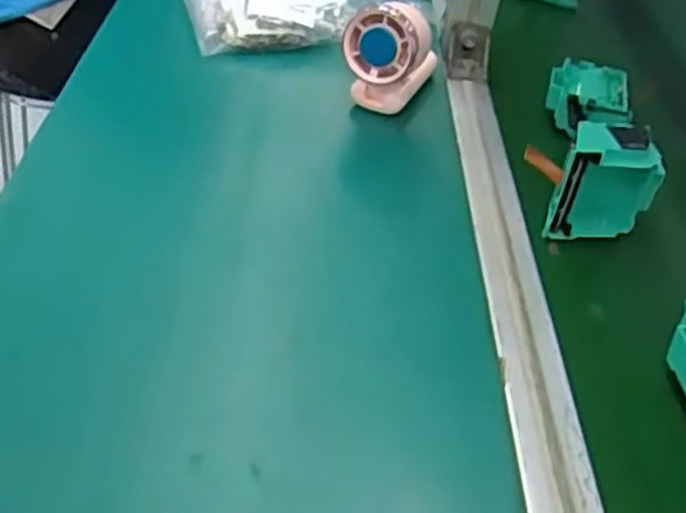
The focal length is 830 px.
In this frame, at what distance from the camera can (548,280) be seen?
536 mm

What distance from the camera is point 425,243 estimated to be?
558 mm

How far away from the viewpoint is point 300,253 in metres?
0.597

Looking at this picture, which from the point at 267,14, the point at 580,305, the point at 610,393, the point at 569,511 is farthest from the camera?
the point at 267,14

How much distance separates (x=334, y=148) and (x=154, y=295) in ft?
0.575

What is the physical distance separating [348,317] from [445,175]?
4.95 inches

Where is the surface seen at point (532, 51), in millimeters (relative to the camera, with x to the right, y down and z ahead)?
(218, -235, 931)

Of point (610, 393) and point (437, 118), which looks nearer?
point (610, 393)

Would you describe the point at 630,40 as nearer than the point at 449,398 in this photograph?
No

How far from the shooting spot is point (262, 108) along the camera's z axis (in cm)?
69.1

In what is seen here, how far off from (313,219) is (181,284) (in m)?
0.105

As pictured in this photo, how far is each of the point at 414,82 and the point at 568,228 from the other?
0.184 metres

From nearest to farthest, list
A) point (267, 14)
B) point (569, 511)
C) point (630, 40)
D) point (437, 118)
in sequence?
1. point (569, 511)
2. point (437, 118)
3. point (267, 14)
4. point (630, 40)

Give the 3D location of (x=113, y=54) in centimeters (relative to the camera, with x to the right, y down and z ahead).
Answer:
(-20.0, -17.7, 72.6)

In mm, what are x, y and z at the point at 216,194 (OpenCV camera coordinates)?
(-98, -48, 647)

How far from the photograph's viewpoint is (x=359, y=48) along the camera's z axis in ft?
2.038

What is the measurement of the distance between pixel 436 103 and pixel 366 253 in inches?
7.13

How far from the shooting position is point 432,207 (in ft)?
1.892

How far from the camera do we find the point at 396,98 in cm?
65.7

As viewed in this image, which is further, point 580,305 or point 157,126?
point 157,126

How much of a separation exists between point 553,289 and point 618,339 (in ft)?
0.171

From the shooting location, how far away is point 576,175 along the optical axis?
54.2 centimetres

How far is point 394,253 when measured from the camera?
56.6cm
